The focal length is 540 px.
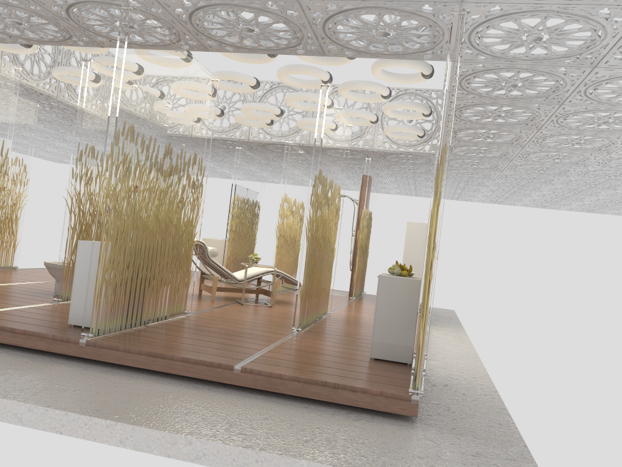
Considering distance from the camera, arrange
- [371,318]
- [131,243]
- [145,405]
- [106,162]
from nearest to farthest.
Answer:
[145,405] → [106,162] → [131,243] → [371,318]

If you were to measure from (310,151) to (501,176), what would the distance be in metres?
4.03

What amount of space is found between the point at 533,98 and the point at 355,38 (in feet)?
7.73

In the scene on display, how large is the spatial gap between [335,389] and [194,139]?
3053 millimetres

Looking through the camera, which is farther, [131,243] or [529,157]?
[529,157]

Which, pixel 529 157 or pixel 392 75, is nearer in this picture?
pixel 392 75

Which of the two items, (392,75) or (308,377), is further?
(392,75)

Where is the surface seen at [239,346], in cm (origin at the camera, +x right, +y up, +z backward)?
(-61, -95, -453)

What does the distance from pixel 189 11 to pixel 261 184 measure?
7202mm

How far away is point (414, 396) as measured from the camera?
357cm

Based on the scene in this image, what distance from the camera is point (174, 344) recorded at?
14.1ft

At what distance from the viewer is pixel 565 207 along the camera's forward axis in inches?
601

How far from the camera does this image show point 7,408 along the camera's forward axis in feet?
10.2

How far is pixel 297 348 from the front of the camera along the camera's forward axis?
15.5 feet

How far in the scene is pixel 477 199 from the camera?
16.0 metres

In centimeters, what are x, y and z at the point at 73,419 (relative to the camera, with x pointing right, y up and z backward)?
(-132, -103, -300)

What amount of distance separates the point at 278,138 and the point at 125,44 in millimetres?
6408

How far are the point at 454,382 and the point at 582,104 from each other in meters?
3.42

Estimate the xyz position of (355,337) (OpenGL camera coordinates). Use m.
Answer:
(0.46, -1.09, -5.65)

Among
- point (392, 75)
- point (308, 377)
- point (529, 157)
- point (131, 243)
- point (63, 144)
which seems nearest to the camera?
point (308, 377)

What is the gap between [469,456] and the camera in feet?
9.97

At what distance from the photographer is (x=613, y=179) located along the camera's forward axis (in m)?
10.1

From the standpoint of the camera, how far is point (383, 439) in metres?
3.16
